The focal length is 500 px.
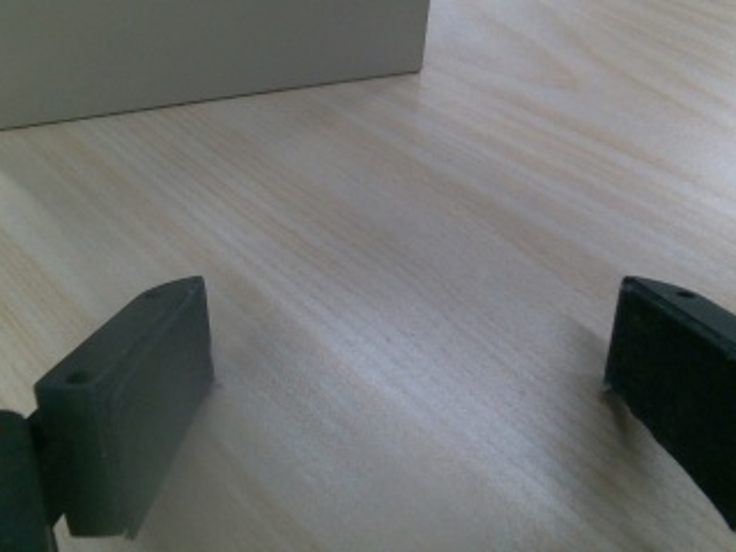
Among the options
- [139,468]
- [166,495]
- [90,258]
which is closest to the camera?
[139,468]

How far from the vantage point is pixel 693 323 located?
0.243ft

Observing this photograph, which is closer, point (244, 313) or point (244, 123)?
point (244, 313)

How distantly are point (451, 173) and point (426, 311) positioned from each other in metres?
0.043

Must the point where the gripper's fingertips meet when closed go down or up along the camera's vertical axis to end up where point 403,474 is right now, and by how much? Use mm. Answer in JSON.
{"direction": "down", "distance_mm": 33}

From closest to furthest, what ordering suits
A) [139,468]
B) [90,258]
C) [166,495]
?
1. [139,468]
2. [166,495]
3. [90,258]

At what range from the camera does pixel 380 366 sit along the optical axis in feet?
0.359

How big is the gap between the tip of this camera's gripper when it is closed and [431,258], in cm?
1.7

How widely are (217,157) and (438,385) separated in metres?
0.086

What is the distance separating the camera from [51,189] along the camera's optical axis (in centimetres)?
13.2

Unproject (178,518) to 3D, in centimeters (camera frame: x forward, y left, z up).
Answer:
(9.4, 3.6, -4.6)

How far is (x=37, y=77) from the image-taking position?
130 mm

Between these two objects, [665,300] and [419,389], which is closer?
[665,300]

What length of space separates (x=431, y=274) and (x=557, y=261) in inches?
1.25

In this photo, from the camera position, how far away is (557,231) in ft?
0.419

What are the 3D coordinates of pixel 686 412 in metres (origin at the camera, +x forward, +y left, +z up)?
(0.075, -0.048, -0.021)

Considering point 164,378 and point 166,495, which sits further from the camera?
point 166,495

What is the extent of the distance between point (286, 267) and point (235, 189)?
0.093 ft

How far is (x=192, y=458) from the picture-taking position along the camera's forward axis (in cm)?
9.9

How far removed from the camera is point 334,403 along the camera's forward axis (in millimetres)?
105

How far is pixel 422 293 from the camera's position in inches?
4.67

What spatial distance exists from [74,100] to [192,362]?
3.93 inches

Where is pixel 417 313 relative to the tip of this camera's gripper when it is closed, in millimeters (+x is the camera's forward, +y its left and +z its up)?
(4, -3, -2)

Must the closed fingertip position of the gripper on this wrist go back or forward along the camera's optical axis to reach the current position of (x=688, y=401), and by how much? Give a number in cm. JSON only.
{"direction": "back", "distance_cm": 3.8}

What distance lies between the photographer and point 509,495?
97 millimetres

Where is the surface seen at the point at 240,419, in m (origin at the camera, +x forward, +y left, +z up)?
(0.104, 0.027, -0.030)

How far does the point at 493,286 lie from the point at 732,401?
0.189ft
